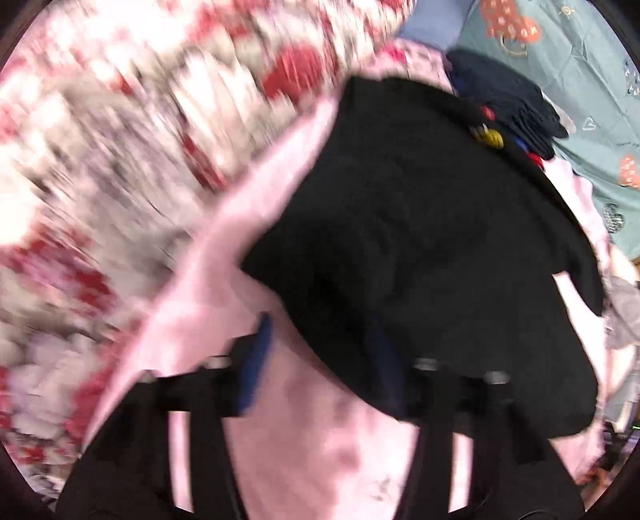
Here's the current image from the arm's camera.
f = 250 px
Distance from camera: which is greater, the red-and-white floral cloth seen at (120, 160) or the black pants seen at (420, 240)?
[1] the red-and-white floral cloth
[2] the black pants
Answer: 2
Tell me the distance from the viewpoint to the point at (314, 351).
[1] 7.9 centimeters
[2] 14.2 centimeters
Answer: 2
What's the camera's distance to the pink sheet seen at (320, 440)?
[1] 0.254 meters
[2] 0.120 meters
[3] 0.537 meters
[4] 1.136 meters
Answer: 2
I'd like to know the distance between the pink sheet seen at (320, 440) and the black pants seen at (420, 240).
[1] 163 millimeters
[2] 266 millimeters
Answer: 1
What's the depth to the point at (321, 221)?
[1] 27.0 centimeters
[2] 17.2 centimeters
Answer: 2
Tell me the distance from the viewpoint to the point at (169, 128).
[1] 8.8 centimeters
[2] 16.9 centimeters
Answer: 1
